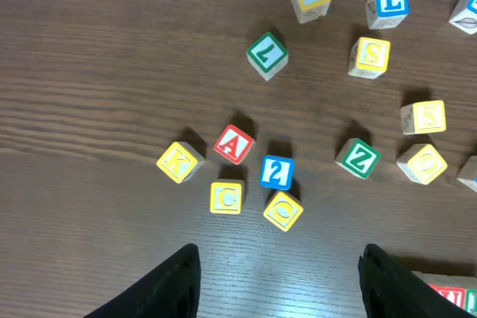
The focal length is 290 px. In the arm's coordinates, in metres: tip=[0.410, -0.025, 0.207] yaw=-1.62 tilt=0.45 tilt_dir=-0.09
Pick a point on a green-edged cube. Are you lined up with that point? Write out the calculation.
Green-edged cube: at (359, 157)
Where the gripper would land: (272, 189)
Offset right in the picture ≈ 0.083 m
Offset up in the picture ≈ 0.035 m
Picture right, in the arm's axes = (cos(yaw), sin(yaw)) = (cos(-1.62), sin(-1.62)) = (-0.049, -0.999)
Picture up, in the arm's axes = (-sin(yaw), cos(yaw)) = (0.999, -0.049)
Move = offset right × picture right + offset up × picture up = 0.083 × (-0.049, -0.999) + 0.035 × (0.999, -0.049) = (0.031, -0.085) m
New position = tip + move = (0.410, -0.025) + (0.031, -0.085) = (0.441, -0.110) m
Distance to move = √(0.031² + (-0.085)²) = 0.090 m
Lined up (within 0.02 m)? 0.090 ≥ 0.02, so no
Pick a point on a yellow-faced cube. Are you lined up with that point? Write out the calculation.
Yellow-faced cube: at (284, 210)
Where the gripper would land: (272, 189)
Offset right in the picture ≈ 0.012 m
Offset up in the picture ≈ -0.017 m
Picture right, in the arm's axes = (cos(yaw), sin(yaw)) = (cos(-1.62), sin(-1.62)) = (-0.049, -0.999)
Picture up, in the arm's axes = (-sin(yaw), cos(yaw)) = (0.999, -0.049)
Move = offset right × picture right + offset up × picture up = 0.012 × (-0.049, -0.999) + (-0.017) × (0.999, -0.049) = (-0.018, -0.011) m
New position = tip + move = (0.410, -0.025) + (-0.018, -0.011) = (0.392, -0.036) m
Distance to move = √((-0.018)² + (-0.011)²) = 0.021 m
Lined up (within 0.02 m)? 0.021 ≥ 0.02, so no
